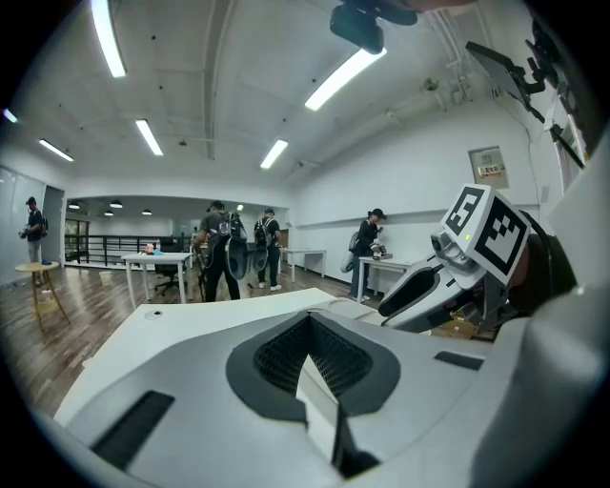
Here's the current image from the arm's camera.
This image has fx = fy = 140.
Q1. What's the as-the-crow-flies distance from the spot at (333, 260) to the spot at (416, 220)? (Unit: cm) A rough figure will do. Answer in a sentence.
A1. Between the spot at (333, 260) and the spot at (416, 220), the distance is 207 cm.

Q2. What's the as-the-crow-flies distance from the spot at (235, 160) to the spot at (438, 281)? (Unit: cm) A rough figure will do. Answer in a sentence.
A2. Between the spot at (235, 160) and the spot at (438, 281), the distance is 506 cm.

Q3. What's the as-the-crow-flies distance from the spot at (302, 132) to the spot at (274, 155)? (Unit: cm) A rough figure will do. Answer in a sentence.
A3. Between the spot at (302, 132) and the spot at (274, 155), the distance is 81 cm.

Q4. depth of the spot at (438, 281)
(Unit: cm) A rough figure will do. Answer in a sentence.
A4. Relative to the camera, the spot at (438, 281) sits at a depth of 12 cm.

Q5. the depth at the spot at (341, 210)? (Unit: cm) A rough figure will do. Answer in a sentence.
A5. The camera is separated from the spot at (341, 210) by 317 cm.

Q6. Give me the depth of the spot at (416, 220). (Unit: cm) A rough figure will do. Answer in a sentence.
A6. From the viewpoint of this photo, the spot at (416, 220) is 195 cm away.

